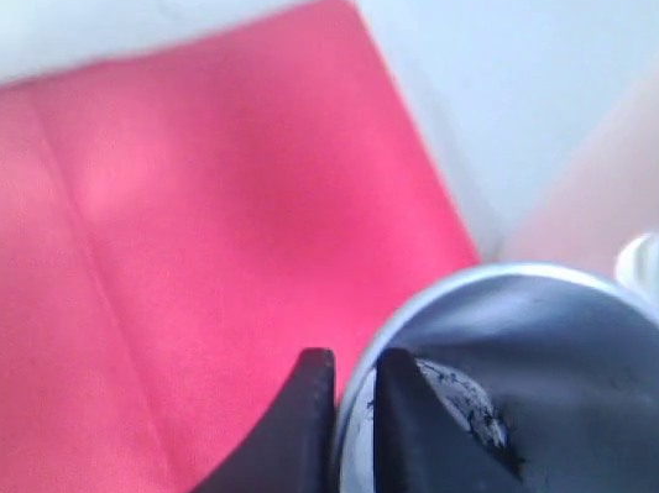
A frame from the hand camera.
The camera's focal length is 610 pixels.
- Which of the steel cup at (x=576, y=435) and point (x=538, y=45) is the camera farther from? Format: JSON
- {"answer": "point (x=538, y=45)"}
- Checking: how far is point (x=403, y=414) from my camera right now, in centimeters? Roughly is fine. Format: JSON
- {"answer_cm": 9}
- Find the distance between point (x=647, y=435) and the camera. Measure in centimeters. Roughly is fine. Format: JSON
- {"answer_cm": 13}
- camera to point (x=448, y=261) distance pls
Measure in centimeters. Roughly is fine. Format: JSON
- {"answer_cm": 26}
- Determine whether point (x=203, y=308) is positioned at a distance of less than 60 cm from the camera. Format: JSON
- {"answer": true}
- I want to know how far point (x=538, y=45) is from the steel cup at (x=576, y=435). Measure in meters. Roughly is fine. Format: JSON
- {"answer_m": 0.25}
